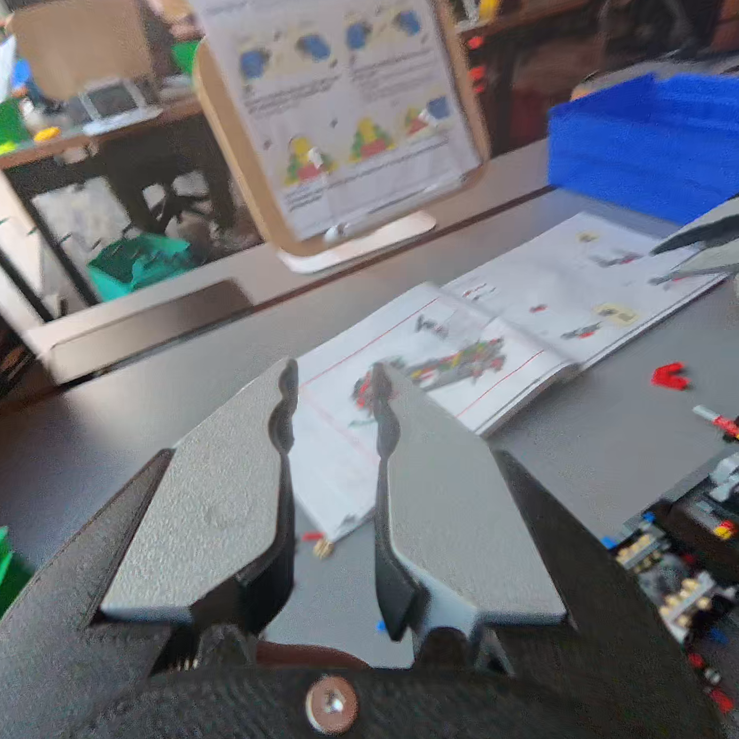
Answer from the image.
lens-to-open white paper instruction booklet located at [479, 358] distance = 410 millimeters
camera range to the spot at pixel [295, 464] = 349 millimeters
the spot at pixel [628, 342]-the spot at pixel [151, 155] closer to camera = The spot at pixel [628, 342]
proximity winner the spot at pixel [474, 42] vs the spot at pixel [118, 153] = The spot at pixel [118, 153]
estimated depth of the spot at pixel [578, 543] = 74 millimeters
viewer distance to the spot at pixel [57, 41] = 1222 millimeters
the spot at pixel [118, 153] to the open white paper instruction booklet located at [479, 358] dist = 1587 millimeters
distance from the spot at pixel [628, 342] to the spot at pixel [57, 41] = 1634 millimeters
